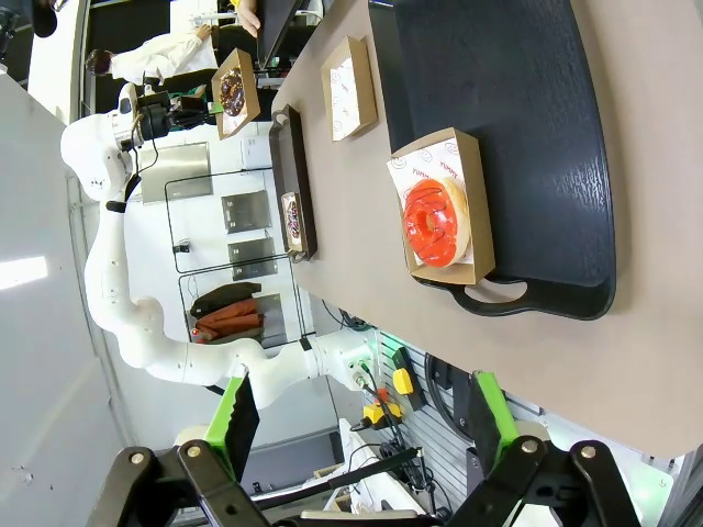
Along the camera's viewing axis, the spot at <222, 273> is 4.225 meters out.
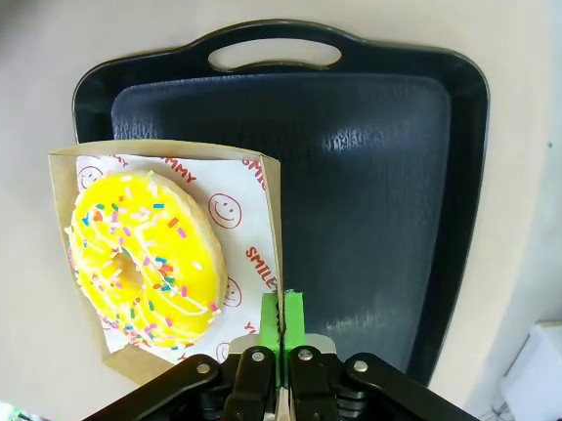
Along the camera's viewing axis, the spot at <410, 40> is 0.217 meters out.
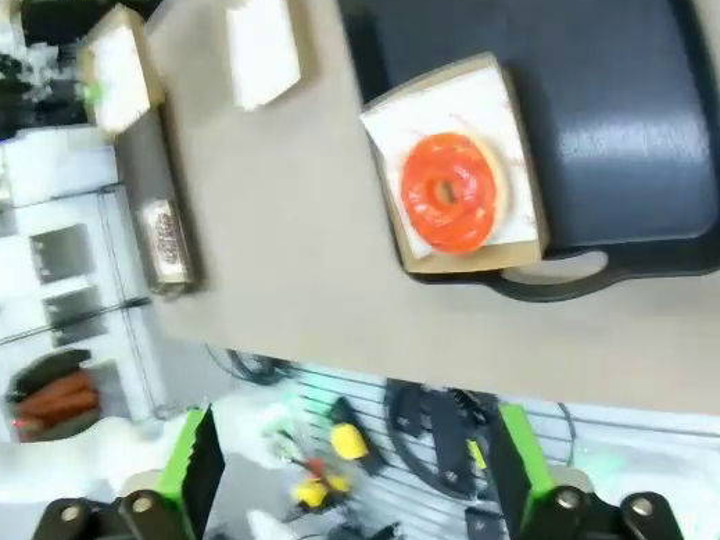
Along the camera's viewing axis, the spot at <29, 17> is 1.648 meters out.
